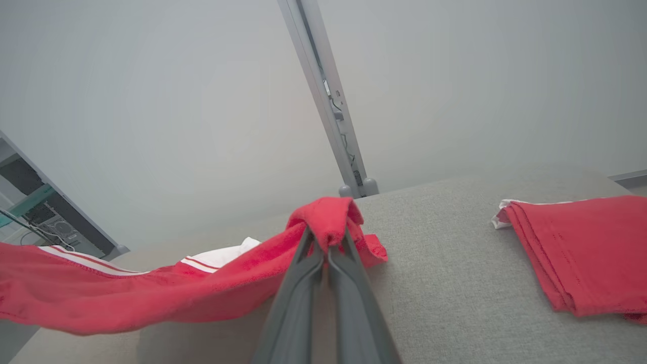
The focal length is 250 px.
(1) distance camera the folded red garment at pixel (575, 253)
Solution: 21.6 centimeters
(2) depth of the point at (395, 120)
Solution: 63.4 centimeters
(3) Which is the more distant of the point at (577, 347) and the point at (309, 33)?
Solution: the point at (309, 33)
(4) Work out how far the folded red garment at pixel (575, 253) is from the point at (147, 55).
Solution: 85.6 centimeters
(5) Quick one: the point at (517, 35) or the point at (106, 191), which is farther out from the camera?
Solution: the point at (106, 191)
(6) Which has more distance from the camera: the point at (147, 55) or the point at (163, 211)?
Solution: the point at (163, 211)
